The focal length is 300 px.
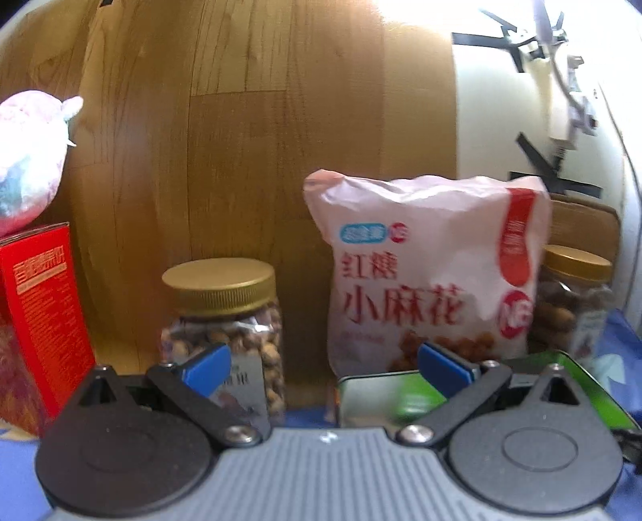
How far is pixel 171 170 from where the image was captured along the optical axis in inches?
8.87

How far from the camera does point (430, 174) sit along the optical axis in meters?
0.264

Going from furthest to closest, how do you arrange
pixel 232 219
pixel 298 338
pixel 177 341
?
pixel 298 338
pixel 232 219
pixel 177 341

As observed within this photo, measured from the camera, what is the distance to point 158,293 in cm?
25.4

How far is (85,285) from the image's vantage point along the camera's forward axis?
0.770 feet

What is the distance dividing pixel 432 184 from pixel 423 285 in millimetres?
86

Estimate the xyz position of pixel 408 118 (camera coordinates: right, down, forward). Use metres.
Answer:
(0.074, -0.147, 0.243)

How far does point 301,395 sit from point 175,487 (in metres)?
0.255

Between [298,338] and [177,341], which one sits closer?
[177,341]

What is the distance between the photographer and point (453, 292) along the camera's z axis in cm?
21.4

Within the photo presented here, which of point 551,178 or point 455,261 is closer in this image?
point 455,261

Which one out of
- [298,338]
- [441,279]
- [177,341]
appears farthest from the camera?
[298,338]

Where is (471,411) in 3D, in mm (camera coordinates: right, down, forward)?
(36, 34, 64)

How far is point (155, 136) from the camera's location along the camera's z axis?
212 millimetres

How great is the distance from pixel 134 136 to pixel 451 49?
1.066 ft

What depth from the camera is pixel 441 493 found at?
0.041m

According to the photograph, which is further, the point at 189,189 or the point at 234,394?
the point at 189,189

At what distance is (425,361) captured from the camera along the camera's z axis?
0.124 m

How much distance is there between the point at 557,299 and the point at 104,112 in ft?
1.576

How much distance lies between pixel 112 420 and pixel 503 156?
1.220ft

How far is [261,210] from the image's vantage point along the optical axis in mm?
249

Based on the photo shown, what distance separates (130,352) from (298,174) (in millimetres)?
250

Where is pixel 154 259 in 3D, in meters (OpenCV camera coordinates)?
(-0.162, -0.016, 0.245)
